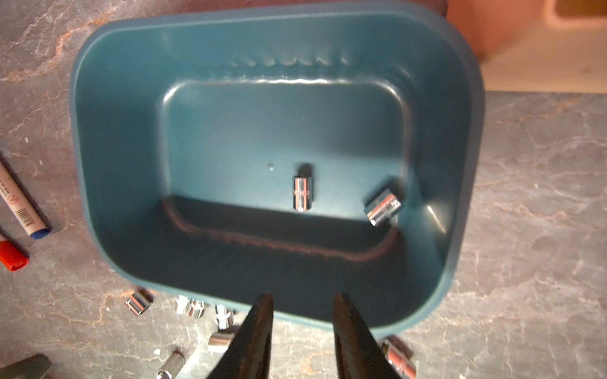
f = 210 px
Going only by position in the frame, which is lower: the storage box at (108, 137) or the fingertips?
the fingertips
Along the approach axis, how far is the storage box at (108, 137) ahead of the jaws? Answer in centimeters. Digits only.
9.9
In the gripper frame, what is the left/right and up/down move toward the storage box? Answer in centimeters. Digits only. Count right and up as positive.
-14.9, +4.6
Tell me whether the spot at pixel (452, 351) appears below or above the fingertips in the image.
below
